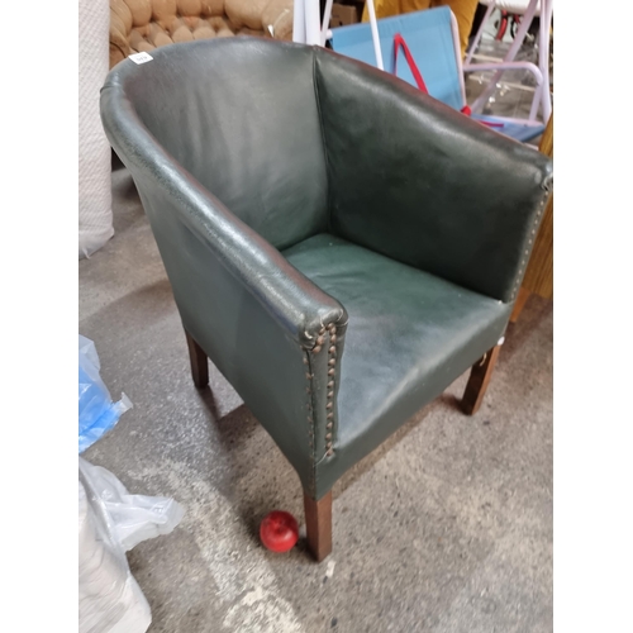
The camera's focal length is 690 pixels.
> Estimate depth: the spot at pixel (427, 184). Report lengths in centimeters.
123.4 centimeters.
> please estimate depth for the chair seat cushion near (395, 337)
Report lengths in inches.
45.3 inches.
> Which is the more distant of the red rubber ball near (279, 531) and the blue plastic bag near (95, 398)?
The blue plastic bag.
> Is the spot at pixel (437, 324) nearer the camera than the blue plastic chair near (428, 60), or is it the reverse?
The spot at pixel (437, 324).
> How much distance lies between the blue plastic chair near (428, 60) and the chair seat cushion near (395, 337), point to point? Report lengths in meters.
1.040 meters.
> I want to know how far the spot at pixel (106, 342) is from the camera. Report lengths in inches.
66.5 inches.
